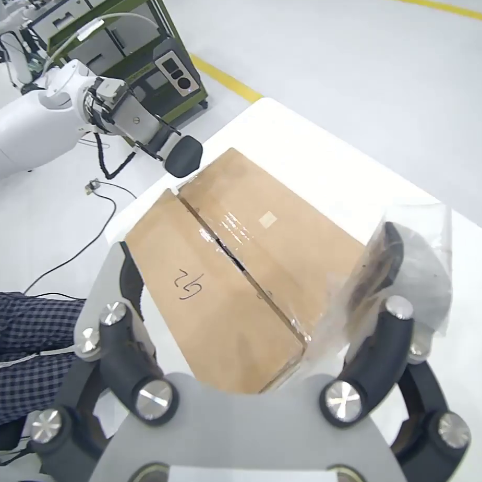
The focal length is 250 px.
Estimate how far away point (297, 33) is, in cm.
200.1
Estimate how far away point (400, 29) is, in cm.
164.8
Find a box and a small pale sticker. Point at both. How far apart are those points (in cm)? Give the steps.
Box: pixel (239, 264), depth ≈ 32.0 cm
Small pale sticker: pixel (266, 220), depth ≈ 33.2 cm
Difference in the image plane ≈ 6.7 cm
Depth difference = 33.2 - 32.0 = 1.2 cm
Straight-line distance = √(difference in the image plane² + depth difference²) = √(6.7² + 1.2²) = 6.8 cm
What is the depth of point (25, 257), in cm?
158.3
